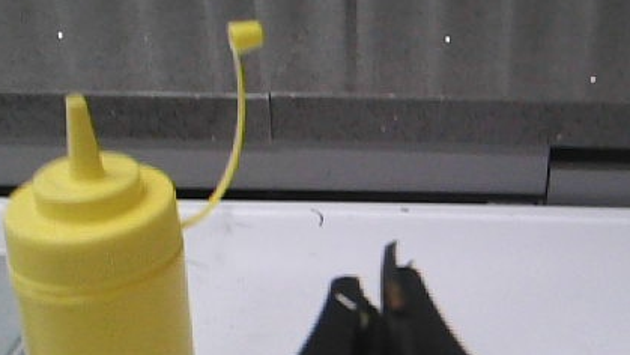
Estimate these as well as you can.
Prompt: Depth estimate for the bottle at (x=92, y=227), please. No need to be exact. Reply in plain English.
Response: It's about 26 cm away.

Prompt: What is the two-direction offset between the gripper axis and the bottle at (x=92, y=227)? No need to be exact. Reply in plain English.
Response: You'd move 10 cm left and 5 cm down.

